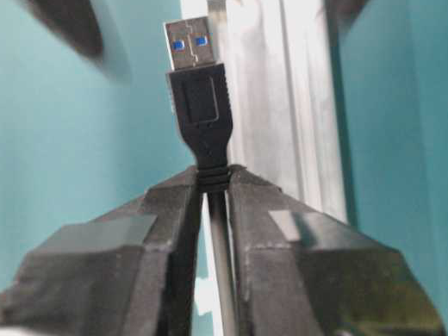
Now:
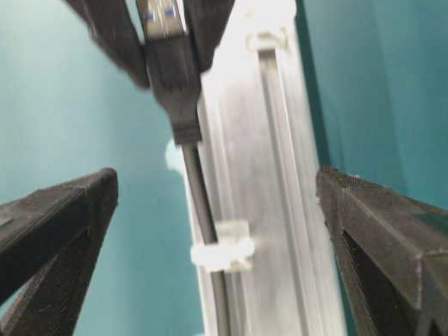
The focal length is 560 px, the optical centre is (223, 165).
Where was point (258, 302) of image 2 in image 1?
[244, 38]
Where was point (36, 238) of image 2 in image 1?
on the gripper
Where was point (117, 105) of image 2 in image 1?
out of view
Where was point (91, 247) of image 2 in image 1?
on the gripper
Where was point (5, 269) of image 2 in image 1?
on the gripper
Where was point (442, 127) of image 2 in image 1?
out of view
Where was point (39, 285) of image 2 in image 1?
on the gripper
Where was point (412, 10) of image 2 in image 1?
out of view
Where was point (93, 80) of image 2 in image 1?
out of view
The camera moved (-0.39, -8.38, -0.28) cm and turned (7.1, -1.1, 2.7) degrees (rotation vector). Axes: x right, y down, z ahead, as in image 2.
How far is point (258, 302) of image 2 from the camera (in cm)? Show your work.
Same point in image 1: (244, 38)
Lens distortion: small
Without the rotation = (244, 38) rotated by (-7.1, 1.1, -2.7) degrees = (250, 108)
Shift in y = 108 − 302 = -194 px
Pixels from centre = 108 − 165 = -57 px
Depth = (focal length × move down − pixels from centre × move ahead) ÷ shift = (560 × (-8.38) − (-57) × (-0.28)) ÷ (-194) = (-4692.8 − 15.96) ÷ (-194) = -4708.76 ÷ (-194) = 24.3 cm
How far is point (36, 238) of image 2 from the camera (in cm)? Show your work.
Same point in image 1: it moves with the camera, so can't triangulate
Depth by eye ≈ 9.9 cm
